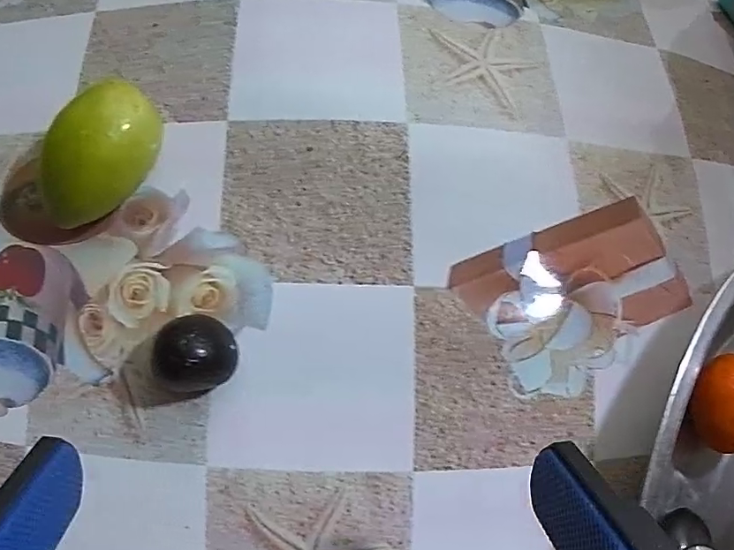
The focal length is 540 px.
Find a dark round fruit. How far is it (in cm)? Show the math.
Location: (192, 352)
Edge pixels: (151, 354), (238, 354)
Span in pixels = 238 - 151 = 87 px
True span: about 2.6 cm
Distance = focal length * true span / span in pixels = 540 * 2.6 / 87 = 16.1 cm
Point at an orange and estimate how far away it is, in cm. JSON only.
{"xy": [731, 388], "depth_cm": 14.3}
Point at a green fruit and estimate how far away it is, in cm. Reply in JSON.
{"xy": [103, 140], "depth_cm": 16.1}
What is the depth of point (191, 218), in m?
0.190
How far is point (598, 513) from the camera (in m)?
0.080
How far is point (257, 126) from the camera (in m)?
0.196
